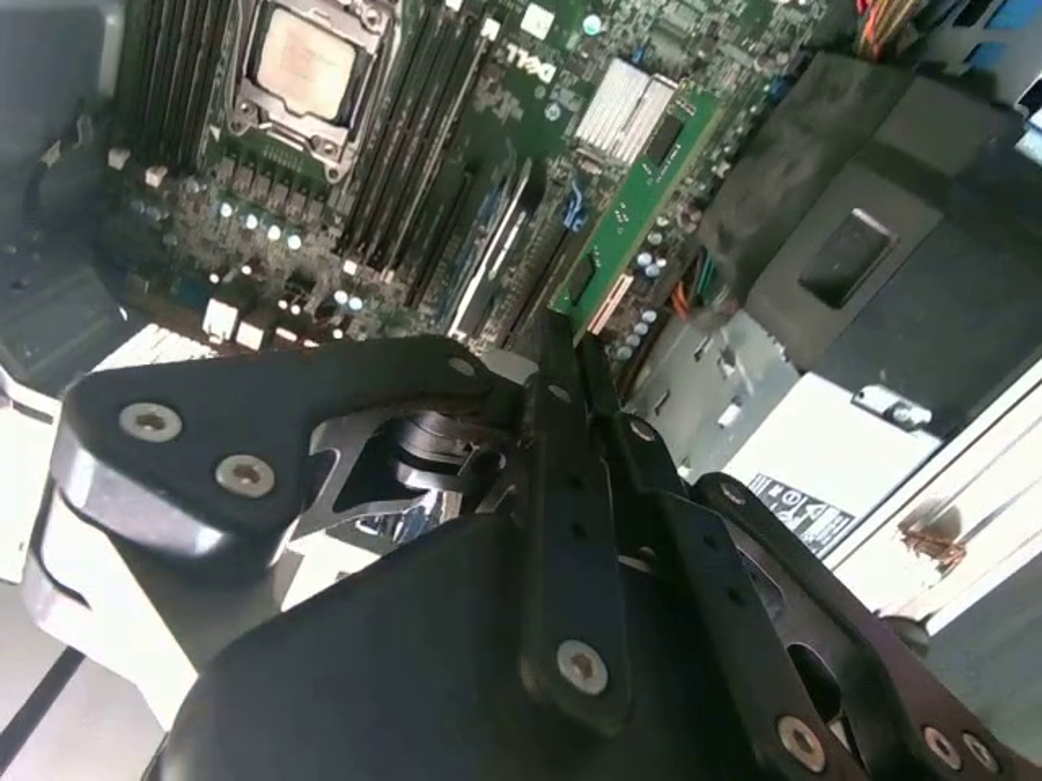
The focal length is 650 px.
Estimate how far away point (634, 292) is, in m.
0.378
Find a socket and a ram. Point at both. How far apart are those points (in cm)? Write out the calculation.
Socket: at (311, 67), depth ≈ 32.2 cm
Ram: at (643, 196), depth ≈ 16.4 cm
Gap in the image plane ≈ 17.6 cm
Depth gap = 32.2 - 16.4 = 15.8 cm
Straight-line distance = √(gap in the image plane² + depth gap²) = √(17.6² + 15.8²) = 23.7 cm
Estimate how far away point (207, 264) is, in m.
0.389
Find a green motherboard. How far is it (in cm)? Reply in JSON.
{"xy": [214, 213], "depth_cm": 37.2}
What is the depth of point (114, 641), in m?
0.076
